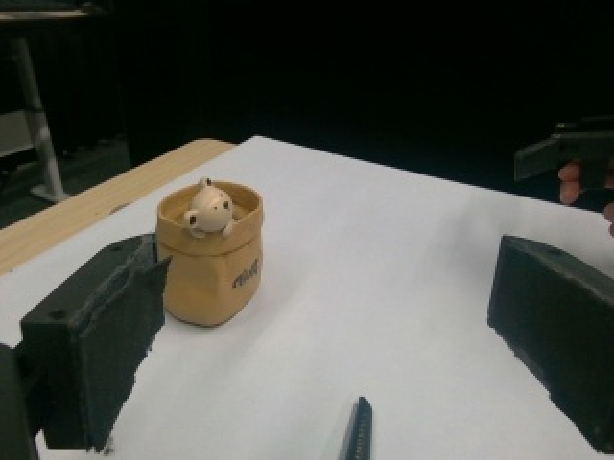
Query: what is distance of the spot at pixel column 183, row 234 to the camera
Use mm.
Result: about 260 mm
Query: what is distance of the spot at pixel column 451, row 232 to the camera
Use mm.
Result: about 440 mm
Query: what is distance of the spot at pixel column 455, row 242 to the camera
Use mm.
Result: about 423 mm
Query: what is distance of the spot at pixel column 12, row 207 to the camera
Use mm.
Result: about 1650 mm
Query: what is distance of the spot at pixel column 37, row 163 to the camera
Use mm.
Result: about 1897 mm
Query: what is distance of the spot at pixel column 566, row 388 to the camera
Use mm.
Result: about 80 mm
